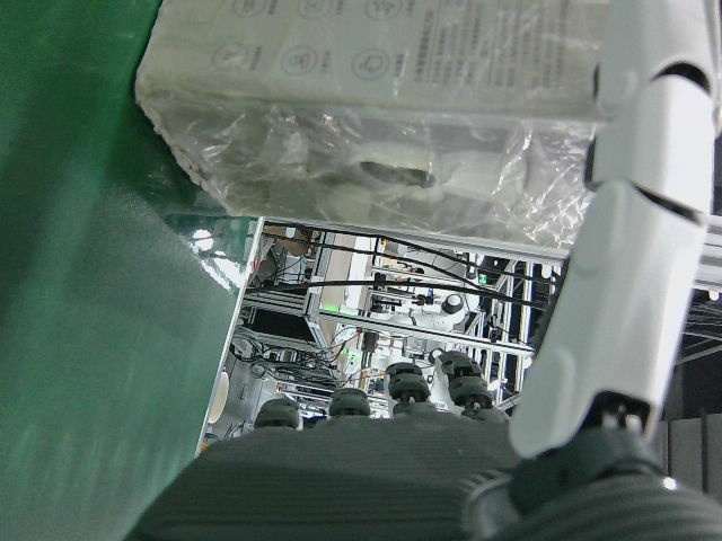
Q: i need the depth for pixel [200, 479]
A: 0.098 meters
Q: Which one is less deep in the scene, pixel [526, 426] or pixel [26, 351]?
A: pixel [526, 426]
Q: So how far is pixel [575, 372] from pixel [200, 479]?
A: 0.071 meters
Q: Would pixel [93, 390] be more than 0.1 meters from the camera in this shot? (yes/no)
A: yes
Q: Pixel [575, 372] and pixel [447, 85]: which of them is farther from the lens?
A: pixel [447, 85]
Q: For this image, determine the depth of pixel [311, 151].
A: 0.186 meters
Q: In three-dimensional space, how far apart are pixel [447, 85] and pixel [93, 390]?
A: 0.151 meters
